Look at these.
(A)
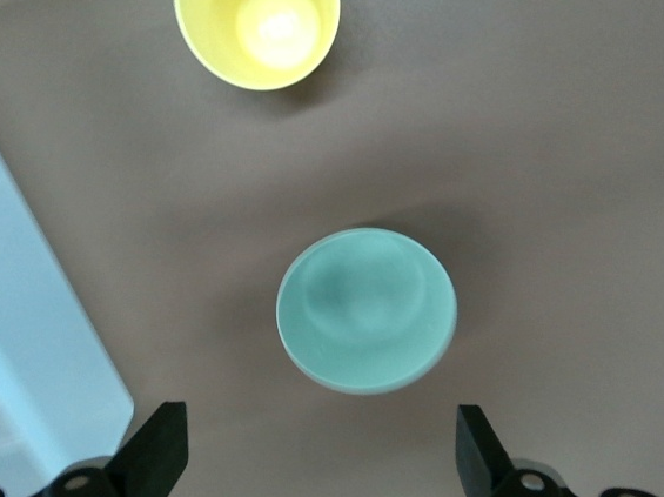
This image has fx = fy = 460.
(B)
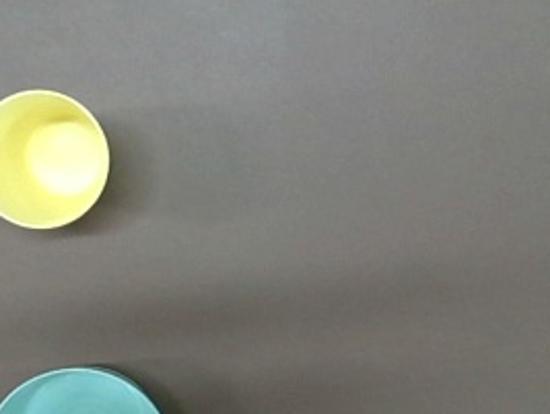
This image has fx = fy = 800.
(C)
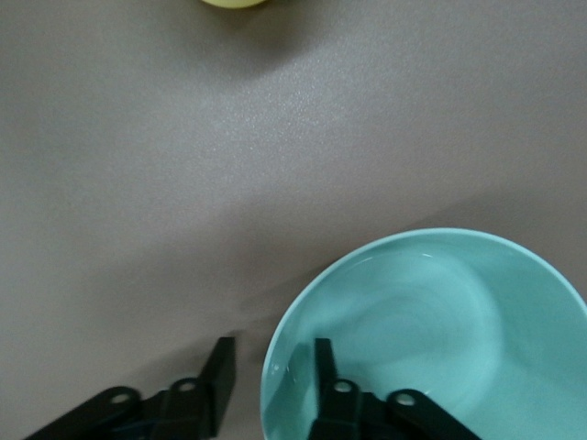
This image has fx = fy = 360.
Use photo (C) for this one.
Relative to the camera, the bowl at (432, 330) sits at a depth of 15.9 cm.
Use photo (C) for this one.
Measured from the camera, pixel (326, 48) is 14.6 cm away.
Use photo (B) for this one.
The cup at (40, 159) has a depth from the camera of 51.0 cm.
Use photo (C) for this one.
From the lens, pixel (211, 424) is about 12.4 cm away.
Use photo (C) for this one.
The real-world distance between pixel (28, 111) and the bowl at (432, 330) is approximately 19.9 cm.
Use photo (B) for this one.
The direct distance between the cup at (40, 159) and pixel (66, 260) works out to 6.9 cm.
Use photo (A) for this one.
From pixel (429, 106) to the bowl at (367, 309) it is 15.6 cm.
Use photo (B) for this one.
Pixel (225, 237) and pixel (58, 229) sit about 11.0 cm from each other.
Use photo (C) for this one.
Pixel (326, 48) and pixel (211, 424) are 15.1 cm apart.
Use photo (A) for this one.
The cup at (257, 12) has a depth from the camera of 28.4 cm.
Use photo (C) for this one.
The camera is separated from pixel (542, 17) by 14.5 cm.
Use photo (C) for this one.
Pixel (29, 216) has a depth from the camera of 15.5 cm.
